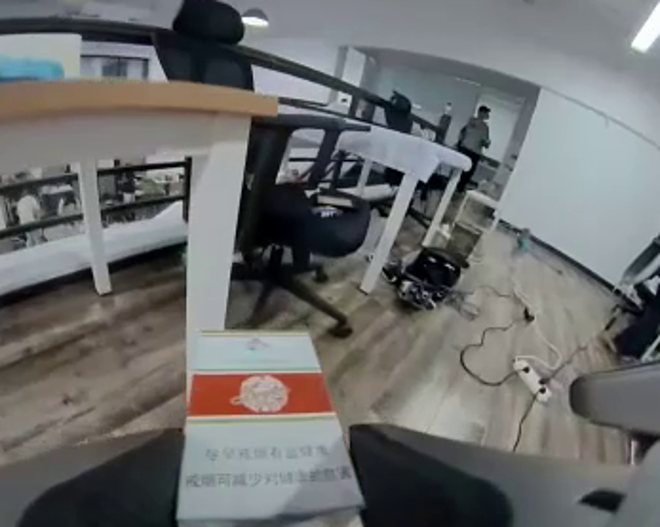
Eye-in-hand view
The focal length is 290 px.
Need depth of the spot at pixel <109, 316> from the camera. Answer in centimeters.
79.8 centimeters
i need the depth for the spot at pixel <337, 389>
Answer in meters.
0.884 meters
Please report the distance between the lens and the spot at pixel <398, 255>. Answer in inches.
79.2 inches
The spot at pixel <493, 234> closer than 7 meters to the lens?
yes
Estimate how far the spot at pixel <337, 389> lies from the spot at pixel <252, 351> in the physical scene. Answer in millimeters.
858 millimeters
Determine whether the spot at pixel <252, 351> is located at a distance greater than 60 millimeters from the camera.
yes
